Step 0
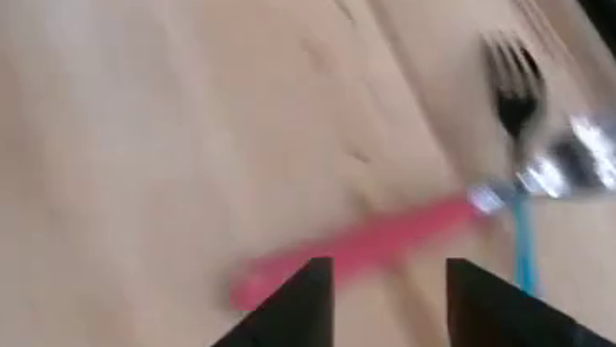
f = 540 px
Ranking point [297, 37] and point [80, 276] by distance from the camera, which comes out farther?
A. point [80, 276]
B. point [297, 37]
B. point [297, 37]
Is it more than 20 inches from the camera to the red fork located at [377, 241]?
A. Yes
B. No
B. No
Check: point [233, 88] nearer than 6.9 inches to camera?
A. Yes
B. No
B. No
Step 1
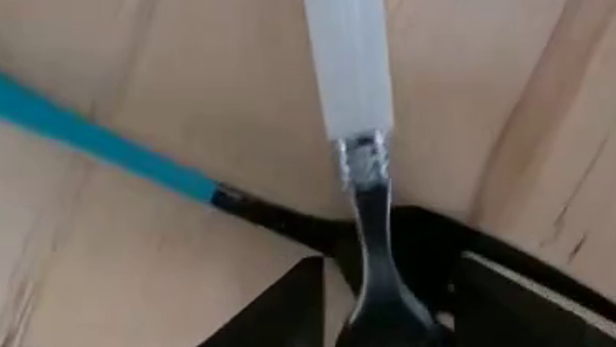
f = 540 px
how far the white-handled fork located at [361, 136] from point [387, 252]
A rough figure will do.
1 inch.
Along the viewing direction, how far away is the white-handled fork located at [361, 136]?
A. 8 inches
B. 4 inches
B. 4 inches
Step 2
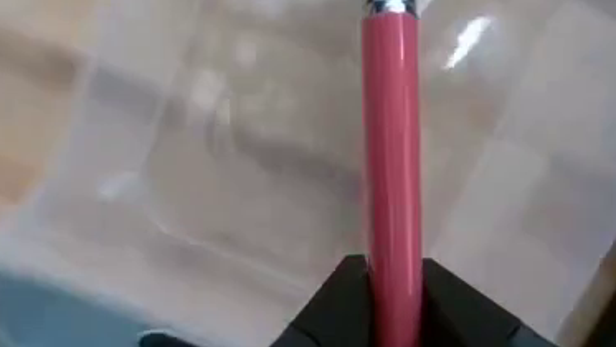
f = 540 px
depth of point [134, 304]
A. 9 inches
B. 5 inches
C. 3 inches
A. 9 inches
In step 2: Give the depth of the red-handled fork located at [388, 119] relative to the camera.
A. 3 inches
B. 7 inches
A. 3 inches
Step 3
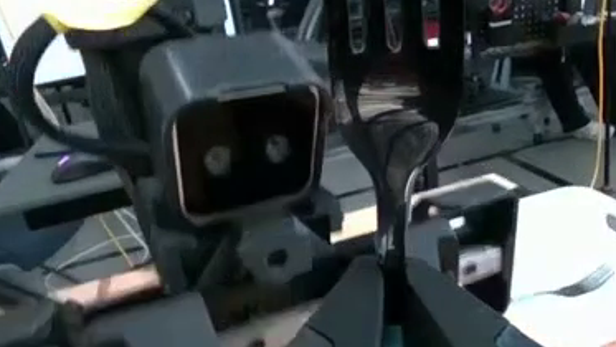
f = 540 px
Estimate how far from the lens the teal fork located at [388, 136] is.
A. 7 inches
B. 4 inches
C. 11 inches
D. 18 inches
B. 4 inches
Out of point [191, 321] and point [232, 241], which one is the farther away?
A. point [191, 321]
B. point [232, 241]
B. point [232, 241]
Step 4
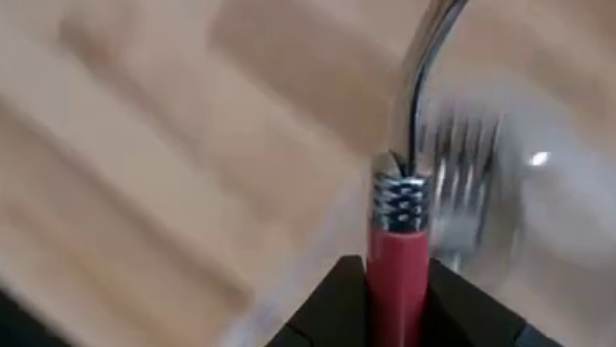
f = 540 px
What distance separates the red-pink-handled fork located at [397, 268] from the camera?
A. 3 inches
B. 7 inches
A. 3 inches
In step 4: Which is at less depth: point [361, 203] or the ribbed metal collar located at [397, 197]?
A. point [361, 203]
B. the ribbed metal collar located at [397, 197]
B. the ribbed metal collar located at [397, 197]
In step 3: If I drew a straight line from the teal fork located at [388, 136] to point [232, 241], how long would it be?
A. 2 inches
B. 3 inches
B. 3 inches
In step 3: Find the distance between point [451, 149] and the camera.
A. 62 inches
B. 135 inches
B. 135 inches
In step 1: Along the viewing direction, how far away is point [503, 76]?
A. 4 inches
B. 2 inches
A. 4 inches
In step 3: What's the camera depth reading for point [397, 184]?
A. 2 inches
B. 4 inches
B. 4 inches
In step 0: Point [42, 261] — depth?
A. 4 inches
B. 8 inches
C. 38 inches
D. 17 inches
B. 8 inches
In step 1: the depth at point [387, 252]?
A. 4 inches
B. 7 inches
A. 4 inches
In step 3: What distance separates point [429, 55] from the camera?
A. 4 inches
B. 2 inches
A. 4 inches
